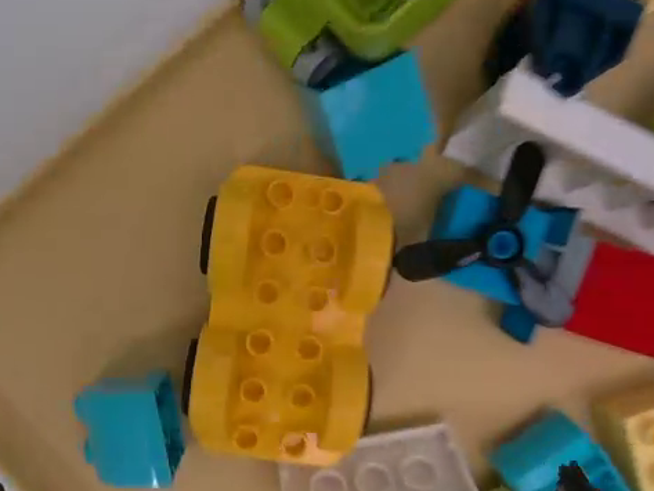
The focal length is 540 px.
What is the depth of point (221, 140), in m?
0.196
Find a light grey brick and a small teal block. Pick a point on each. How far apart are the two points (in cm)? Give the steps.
Light grey brick: at (382, 486), depth ~ 19.1 cm
Small teal block: at (132, 432), depth ~ 17.8 cm
Gap in the image plane ~ 8.8 cm
Depth gap = 19.1 - 17.8 = 1.3 cm
Straight-line distance = sqrt(gap in the image plane**2 + depth gap**2) = sqrt(8.8**2 + 1.3**2) = 8.9 cm
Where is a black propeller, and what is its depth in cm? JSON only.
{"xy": [502, 242], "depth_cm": 17.6}
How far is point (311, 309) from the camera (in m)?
0.169
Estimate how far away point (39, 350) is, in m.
0.202
